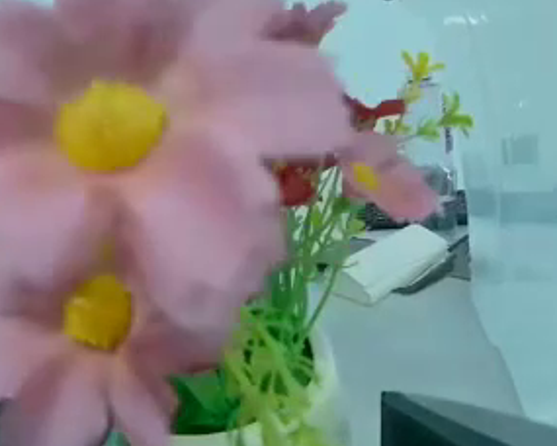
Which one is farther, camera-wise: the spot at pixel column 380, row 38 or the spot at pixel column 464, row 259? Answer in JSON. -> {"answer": "spot at pixel column 380, row 38"}
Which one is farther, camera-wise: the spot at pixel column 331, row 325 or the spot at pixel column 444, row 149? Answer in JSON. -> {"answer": "spot at pixel column 444, row 149"}
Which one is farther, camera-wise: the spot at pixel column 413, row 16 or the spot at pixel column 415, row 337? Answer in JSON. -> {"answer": "spot at pixel column 413, row 16"}
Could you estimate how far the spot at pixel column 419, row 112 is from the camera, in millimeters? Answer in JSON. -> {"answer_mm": 362}
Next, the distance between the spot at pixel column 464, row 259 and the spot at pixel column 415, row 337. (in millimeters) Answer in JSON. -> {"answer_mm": 164}
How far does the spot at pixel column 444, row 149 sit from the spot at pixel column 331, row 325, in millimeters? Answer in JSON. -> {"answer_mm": 284}
